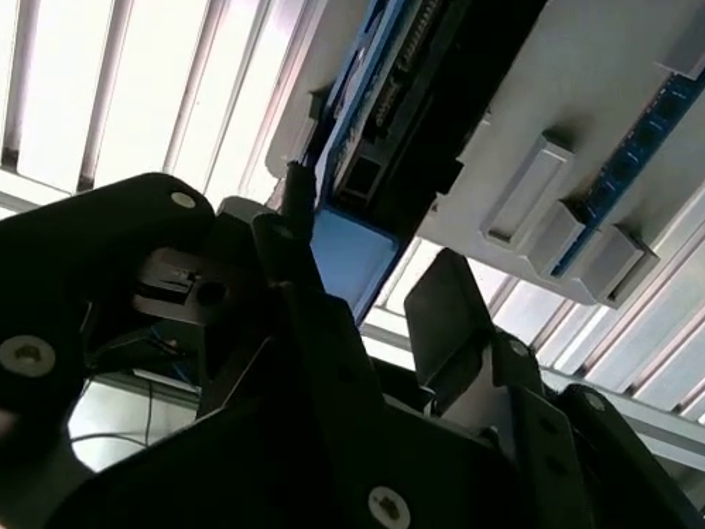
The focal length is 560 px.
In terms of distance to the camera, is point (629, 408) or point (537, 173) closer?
point (537, 173)

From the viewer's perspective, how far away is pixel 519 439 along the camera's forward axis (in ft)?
0.294

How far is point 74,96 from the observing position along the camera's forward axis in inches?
10.55

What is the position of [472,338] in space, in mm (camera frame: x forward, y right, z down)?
(126, 27, 17)

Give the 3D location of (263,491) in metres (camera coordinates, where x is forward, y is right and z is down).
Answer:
(0.068, -0.011, 0.028)

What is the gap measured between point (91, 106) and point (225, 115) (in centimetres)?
6.6

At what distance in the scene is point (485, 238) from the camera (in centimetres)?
29.2

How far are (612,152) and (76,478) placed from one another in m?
0.279

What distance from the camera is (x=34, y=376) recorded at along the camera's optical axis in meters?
0.063

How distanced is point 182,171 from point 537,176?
7.03 inches

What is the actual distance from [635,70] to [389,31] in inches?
6.87

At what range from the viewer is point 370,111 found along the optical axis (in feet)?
0.404

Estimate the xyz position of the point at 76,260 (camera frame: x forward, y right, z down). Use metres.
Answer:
(0.082, -0.041, -0.001)

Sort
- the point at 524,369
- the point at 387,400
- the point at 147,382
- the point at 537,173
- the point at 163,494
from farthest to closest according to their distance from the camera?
the point at 147,382 → the point at 537,173 → the point at 524,369 → the point at 387,400 → the point at 163,494

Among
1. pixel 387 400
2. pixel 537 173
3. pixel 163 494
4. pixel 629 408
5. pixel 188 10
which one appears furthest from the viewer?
pixel 629 408

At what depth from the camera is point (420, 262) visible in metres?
0.317

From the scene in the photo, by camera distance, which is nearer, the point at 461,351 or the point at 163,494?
the point at 163,494

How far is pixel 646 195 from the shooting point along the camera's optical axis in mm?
292

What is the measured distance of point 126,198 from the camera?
0.329ft

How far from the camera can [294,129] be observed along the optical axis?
0.268m

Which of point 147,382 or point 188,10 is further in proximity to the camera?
point 147,382

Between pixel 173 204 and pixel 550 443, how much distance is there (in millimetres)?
78

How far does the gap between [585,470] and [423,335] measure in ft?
0.167
